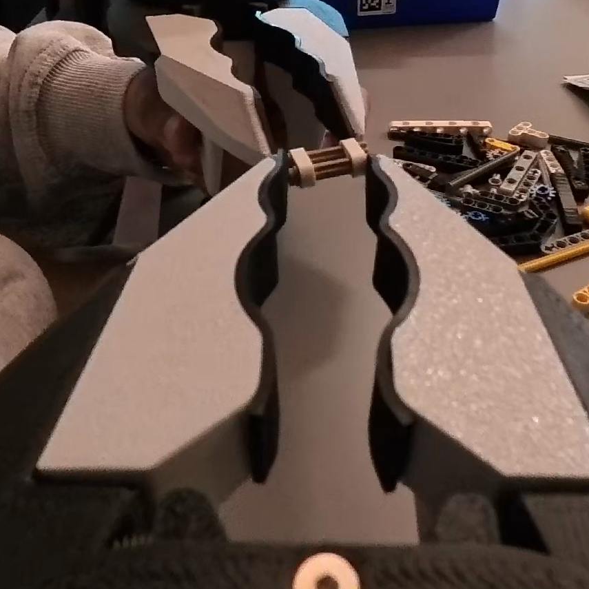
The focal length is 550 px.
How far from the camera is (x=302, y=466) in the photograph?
0.204m

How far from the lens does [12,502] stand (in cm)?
6.7

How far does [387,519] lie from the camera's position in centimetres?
18.9

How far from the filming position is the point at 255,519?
0.634 ft

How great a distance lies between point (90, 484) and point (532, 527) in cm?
4.9

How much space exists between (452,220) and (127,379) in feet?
0.208

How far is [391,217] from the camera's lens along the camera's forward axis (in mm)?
104

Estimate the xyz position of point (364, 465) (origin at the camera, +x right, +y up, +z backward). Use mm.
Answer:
(25, -56, -202)

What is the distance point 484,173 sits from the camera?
1.023ft

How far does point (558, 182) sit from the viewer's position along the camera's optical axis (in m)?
0.305

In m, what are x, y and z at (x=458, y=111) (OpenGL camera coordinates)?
(0.125, 0.140, -0.395)

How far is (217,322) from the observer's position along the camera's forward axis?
3.37 inches

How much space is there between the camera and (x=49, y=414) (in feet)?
0.246

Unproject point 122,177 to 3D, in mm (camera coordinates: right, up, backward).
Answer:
(-104, 75, -340)
